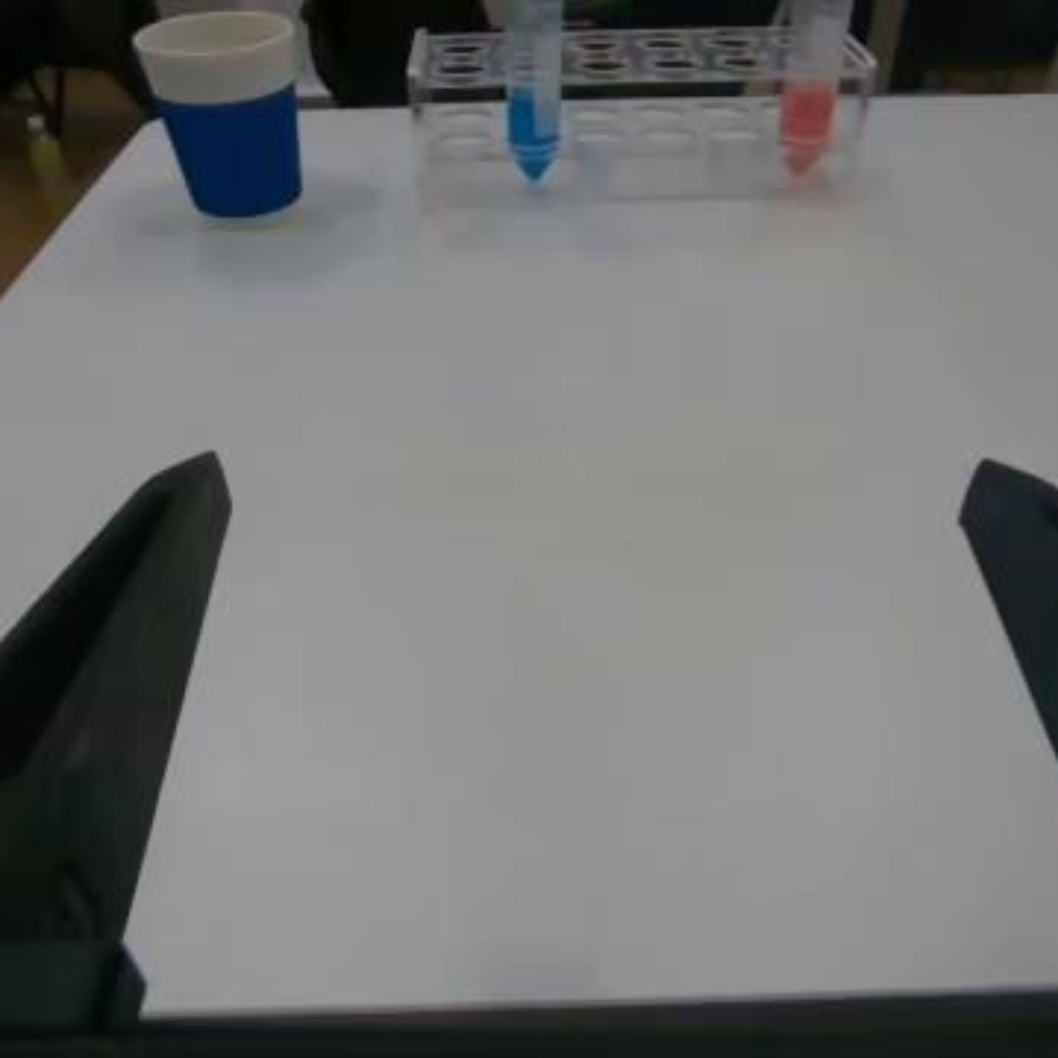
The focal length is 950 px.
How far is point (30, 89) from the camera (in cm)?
278.1
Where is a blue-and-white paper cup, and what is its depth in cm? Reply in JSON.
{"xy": [216, 57], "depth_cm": 43.6}
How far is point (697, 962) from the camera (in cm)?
21.7
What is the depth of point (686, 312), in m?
0.431
